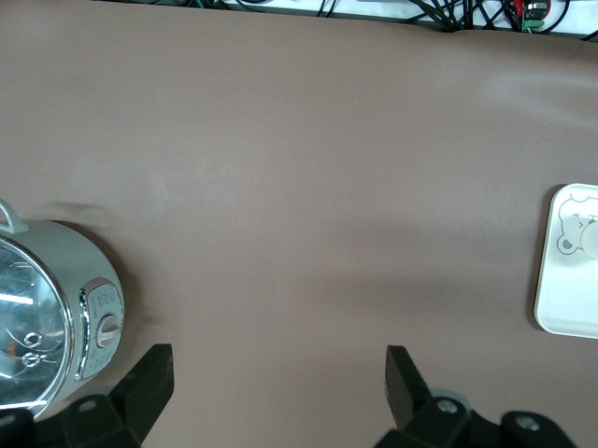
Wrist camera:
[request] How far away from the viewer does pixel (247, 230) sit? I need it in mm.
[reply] roughly 524 mm
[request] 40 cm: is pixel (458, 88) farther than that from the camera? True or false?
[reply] true
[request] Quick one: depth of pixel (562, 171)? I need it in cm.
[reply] roughly 52.5 cm
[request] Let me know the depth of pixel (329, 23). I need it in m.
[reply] roughly 0.514 m
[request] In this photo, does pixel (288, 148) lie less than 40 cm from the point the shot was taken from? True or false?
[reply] false
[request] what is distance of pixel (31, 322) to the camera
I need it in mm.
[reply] roughly 475 mm
